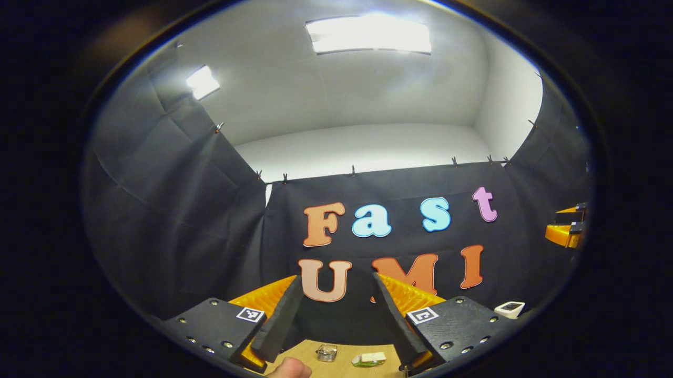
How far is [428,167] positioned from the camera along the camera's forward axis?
43.22 inches

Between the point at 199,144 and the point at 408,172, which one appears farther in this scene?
the point at 408,172

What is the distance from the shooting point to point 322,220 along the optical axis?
1002mm

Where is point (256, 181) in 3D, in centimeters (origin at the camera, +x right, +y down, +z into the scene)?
(-54.7, -7.3, 105.1)

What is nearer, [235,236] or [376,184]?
[235,236]

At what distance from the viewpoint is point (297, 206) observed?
1.085 meters

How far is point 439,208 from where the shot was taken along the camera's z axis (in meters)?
0.903

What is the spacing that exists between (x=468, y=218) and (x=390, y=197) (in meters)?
0.580

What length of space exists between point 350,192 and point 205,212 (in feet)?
2.798

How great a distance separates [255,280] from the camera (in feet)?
2.385

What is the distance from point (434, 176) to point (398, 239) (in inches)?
23.20

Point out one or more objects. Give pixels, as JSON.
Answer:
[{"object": "glass cup", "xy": [326, 352]}]

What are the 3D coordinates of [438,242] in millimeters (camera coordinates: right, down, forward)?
(591, 340, 792)

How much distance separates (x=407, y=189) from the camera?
102.0cm

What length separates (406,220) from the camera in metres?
0.908

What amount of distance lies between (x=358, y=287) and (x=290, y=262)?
42.8 centimetres

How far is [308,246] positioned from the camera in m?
0.924

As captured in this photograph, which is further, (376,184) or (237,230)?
(376,184)
